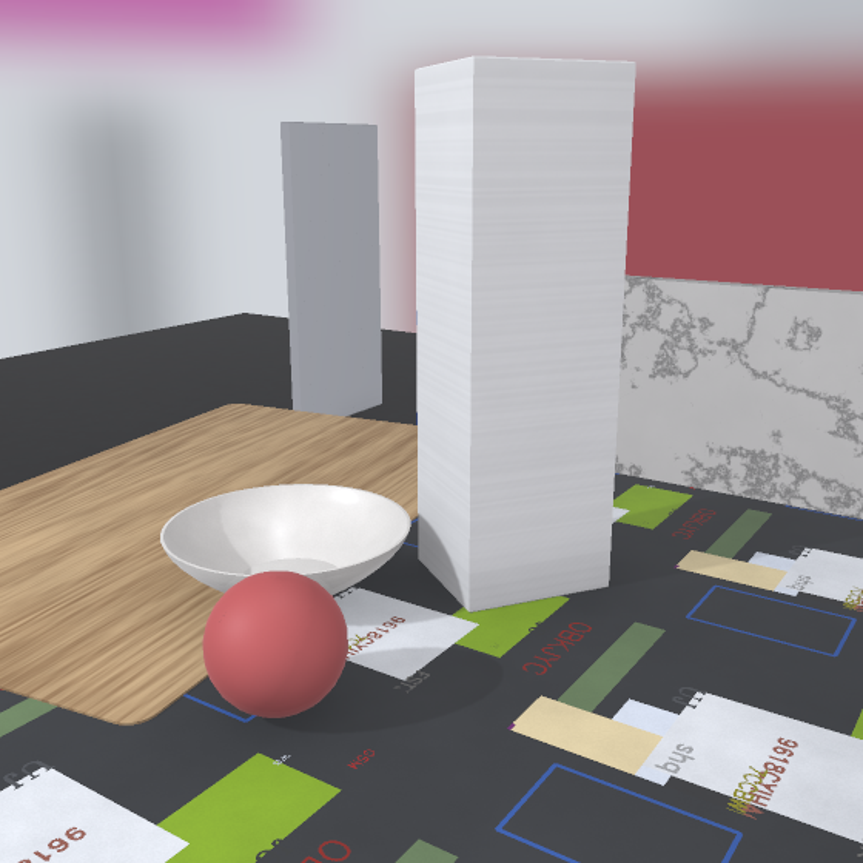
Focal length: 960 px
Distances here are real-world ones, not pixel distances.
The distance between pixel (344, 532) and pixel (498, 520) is 4.1 inches.
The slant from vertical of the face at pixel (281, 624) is 41°.
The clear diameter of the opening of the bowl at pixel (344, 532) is 4.8 inches.
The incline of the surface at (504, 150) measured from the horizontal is 90°.
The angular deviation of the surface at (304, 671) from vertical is 2°.
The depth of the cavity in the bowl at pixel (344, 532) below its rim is 1.2 inches.
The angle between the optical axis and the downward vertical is 74°.
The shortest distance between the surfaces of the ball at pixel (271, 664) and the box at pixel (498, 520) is 3.4 inches.
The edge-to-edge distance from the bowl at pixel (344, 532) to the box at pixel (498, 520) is 0.4 inches.
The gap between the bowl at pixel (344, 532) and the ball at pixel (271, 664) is 0.9 inches.
